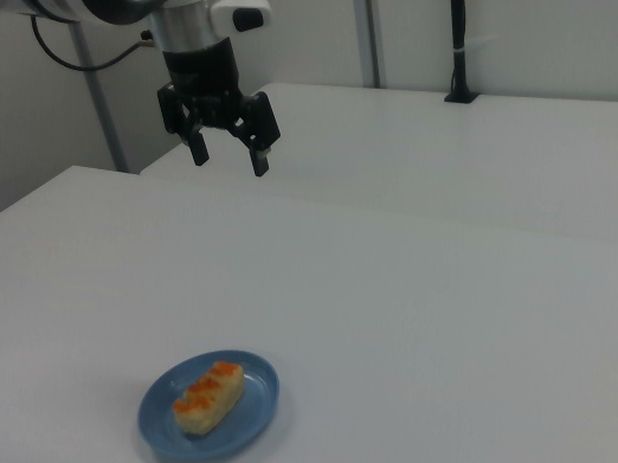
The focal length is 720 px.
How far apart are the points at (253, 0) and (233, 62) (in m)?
0.07
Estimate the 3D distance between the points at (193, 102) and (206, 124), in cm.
3.0
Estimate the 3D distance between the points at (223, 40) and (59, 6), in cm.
18.4
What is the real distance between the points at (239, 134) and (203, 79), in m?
0.08
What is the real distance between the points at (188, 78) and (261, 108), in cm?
8.4
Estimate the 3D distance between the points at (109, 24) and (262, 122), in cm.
20.1
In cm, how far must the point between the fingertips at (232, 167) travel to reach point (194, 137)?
5.9
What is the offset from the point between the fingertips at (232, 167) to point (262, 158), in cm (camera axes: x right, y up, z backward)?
4.3, 0.6, 4.4
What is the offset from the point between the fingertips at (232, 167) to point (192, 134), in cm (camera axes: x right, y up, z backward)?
-4.6, 3.9, 1.7
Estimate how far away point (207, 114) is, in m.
0.84
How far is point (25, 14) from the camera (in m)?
0.71
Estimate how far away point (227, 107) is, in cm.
81.8
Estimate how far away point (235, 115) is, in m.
0.82
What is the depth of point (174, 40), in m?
0.75
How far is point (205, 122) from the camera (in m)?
0.85
